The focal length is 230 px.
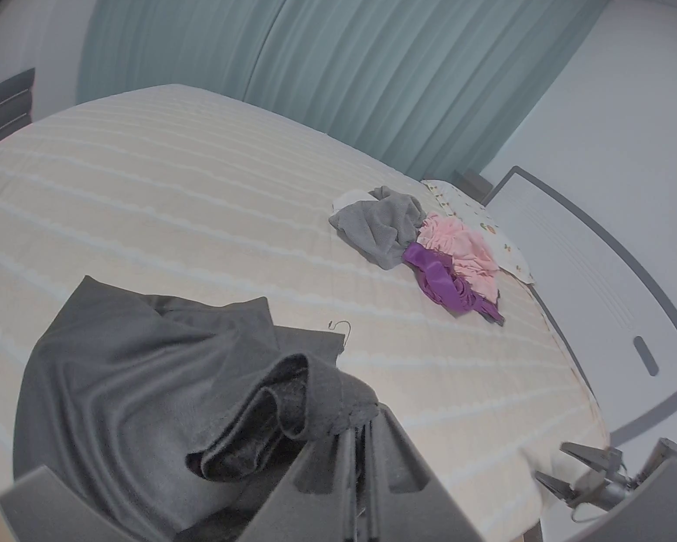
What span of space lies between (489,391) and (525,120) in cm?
185.2

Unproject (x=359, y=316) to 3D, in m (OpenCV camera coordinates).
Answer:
(0.028, 0.061, 0.299)

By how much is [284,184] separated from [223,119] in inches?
18.05

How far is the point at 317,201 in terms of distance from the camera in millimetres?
475

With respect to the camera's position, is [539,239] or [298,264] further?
[539,239]

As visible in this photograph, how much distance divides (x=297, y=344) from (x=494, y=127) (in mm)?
1863

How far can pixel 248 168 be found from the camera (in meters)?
0.456

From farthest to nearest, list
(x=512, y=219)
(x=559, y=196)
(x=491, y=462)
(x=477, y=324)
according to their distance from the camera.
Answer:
1. (x=512, y=219)
2. (x=559, y=196)
3. (x=477, y=324)
4. (x=491, y=462)

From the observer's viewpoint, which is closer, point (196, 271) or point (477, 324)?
point (196, 271)

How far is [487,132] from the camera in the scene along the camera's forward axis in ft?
4.128

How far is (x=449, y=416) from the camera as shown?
9.29 inches

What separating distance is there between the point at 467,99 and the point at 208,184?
161.0 centimetres

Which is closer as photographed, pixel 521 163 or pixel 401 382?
pixel 401 382

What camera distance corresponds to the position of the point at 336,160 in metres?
0.790

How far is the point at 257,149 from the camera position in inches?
21.84

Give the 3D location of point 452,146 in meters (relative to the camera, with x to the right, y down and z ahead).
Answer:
(0.782, -0.900, 1.381)

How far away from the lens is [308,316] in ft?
0.864

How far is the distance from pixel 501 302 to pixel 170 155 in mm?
906

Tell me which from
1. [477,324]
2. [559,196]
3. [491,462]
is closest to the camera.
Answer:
[491,462]

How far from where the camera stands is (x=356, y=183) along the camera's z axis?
2.234 ft

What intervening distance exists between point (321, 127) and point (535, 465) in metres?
1.746

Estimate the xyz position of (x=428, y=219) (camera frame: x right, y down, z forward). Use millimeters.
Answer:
(194, -114, 466)

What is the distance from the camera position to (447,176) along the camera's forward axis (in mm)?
1552
